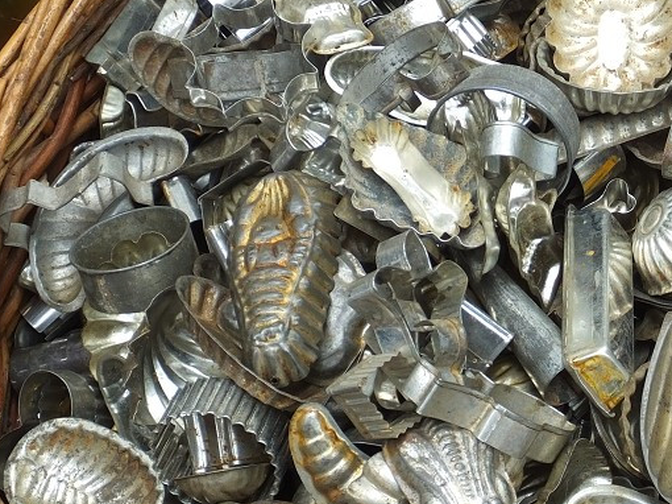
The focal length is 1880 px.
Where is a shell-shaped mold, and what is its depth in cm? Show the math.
Location: (285, 271)
Edges: (277, 385), (287, 172)
Size in pixels = sqrt((287 - 277)^2 + (385 - 172)^2) = 213 px
Actual size ≈ 8.7 cm
Depth = focal length * actual size / size in pixels = 1880 * 8.7 / 213 = 76.8 cm
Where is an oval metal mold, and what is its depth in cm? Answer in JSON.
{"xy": [83, 486], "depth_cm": 76.9}
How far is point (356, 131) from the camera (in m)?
0.780
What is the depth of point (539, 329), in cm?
78.2
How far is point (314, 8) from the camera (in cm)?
82.7
